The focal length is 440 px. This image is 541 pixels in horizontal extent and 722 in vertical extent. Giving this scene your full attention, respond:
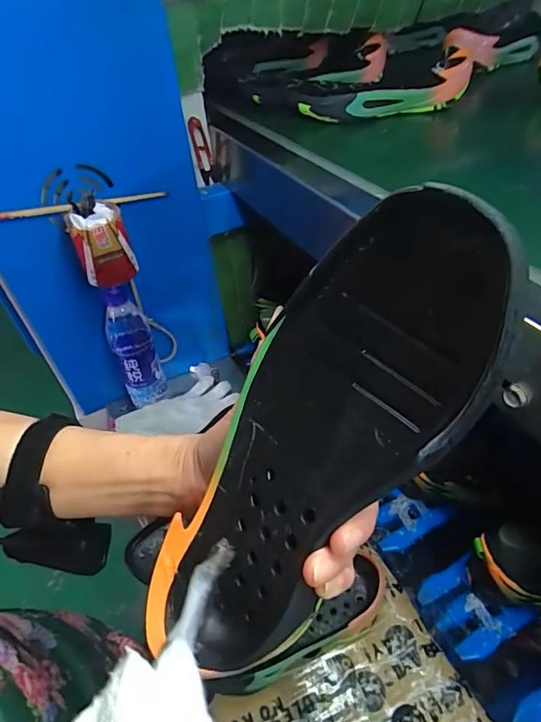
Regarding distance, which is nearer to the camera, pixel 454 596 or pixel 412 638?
pixel 412 638

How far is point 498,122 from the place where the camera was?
643mm

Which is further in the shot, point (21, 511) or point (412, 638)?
point (412, 638)

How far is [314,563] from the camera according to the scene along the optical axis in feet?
0.637

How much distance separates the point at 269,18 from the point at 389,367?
1.955 feet

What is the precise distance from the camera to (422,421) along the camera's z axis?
7.29 inches

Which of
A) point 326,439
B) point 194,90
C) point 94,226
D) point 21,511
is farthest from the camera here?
point 194,90

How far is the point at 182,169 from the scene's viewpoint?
0.651 meters

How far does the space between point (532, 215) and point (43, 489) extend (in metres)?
0.764

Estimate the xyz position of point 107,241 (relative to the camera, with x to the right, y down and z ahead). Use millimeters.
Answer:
(-196, -144, 531)

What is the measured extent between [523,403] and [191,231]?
1.709 feet

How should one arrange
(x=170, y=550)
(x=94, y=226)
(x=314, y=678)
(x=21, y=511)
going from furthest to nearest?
(x=94, y=226)
(x=314, y=678)
(x=21, y=511)
(x=170, y=550)

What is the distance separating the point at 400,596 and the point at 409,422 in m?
0.418

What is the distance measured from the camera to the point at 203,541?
25.2cm

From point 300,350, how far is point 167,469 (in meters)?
0.120

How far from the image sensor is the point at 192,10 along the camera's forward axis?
1.723 ft

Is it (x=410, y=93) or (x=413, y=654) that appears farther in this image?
(x=410, y=93)

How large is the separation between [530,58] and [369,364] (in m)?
0.822

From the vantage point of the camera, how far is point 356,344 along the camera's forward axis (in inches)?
8.08

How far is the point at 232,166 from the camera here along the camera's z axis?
63.8cm

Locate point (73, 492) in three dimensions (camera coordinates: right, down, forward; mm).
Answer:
(-126, 84, 283)

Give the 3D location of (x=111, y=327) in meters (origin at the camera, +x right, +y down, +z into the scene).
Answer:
(-0.240, -0.050, 0.667)

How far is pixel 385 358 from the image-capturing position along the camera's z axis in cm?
19.8
